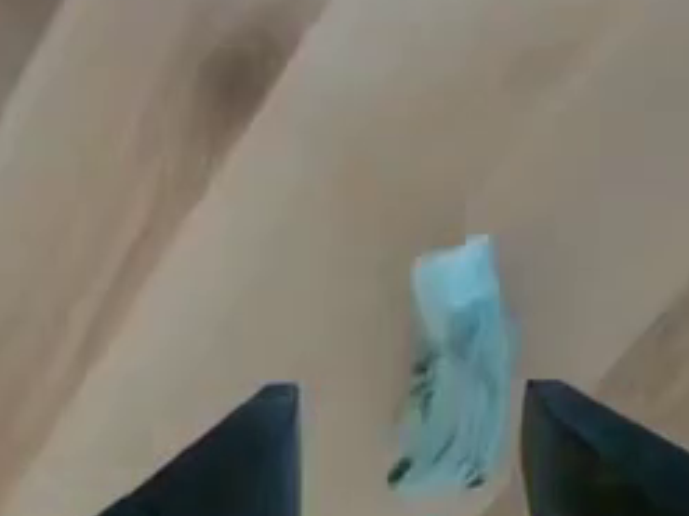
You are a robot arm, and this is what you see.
the surface at 252,168 camera range:
18.1 cm
estimated depth of the surface at 213,23:
17.4 cm
true distance the surface at 213,23 to the surface at 68,241:
5.6 cm
depth at the surface at 18,232:
19.2 cm
